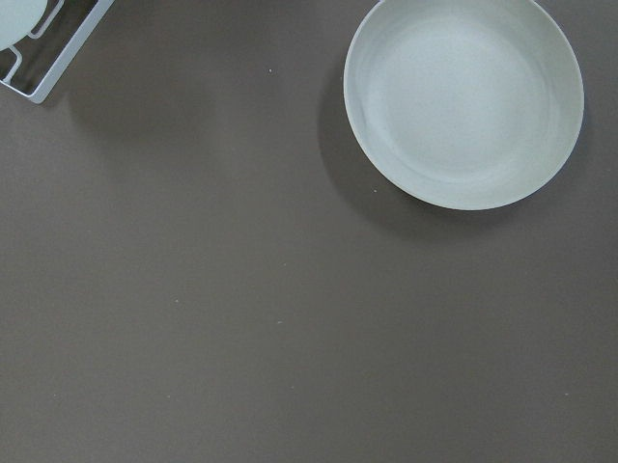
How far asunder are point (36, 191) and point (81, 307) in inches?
3.86

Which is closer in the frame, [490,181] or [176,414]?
[176,414]

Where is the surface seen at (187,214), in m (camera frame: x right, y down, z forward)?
(-0.097, -0.016, 0.358)

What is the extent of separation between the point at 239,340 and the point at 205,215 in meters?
0.102

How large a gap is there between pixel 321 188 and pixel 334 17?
150 millimetres

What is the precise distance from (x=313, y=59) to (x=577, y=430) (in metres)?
0.375

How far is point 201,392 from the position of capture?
0.344 m

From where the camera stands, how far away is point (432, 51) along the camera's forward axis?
1.268ft

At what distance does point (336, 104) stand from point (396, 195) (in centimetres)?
9.1

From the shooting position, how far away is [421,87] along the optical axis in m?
0.382

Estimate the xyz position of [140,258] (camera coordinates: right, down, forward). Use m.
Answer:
(-0.132, 0.019, 0.352)

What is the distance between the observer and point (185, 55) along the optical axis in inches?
14.63

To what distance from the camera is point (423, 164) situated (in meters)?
0.375

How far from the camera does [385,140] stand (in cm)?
37.5

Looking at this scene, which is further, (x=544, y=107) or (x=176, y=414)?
(x=544, y=107)

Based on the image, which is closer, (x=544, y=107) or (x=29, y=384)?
(x=29, y=384)

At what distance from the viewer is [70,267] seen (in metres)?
0.347

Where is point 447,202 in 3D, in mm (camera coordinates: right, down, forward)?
(111, -26, 361)

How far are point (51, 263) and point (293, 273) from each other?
187mm

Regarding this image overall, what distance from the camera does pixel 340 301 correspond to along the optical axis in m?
0.359

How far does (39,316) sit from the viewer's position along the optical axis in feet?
1.121
